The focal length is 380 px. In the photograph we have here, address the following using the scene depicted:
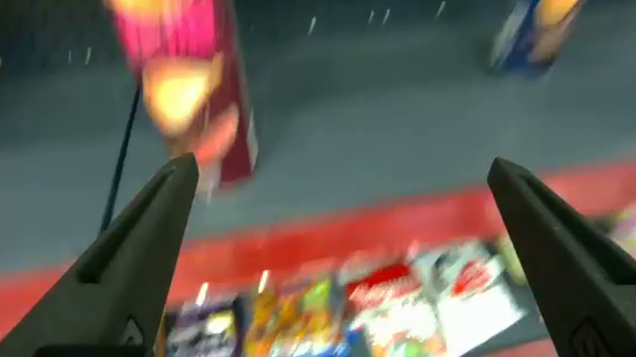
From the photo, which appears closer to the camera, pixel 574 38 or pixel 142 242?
pixel 142 242

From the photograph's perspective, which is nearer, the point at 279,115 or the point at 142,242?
the point at 142,242

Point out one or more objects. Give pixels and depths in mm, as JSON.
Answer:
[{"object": "blue can", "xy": [543, 20], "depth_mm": 362}, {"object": "maroon can", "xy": [186, 77], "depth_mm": 220}]

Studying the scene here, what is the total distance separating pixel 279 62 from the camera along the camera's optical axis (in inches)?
16.92

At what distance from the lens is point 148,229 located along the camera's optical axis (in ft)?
0.30

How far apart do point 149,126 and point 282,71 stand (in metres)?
0.15

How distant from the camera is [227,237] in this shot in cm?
25.2

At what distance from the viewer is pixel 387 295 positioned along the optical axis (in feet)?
1.99

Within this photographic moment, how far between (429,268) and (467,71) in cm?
35.6

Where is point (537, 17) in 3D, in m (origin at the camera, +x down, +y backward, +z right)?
(-0.155, -0.364, 0.212)

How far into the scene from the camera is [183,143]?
0.25m

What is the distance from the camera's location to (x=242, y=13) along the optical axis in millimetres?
441

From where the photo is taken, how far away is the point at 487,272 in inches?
25.38

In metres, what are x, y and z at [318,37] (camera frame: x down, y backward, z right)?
(-0.177, -0.476, 0.001)

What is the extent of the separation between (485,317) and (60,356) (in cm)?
66.3

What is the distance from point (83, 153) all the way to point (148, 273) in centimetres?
28.4

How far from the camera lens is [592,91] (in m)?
0.37

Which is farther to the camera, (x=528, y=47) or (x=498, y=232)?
(x=528, y=47)
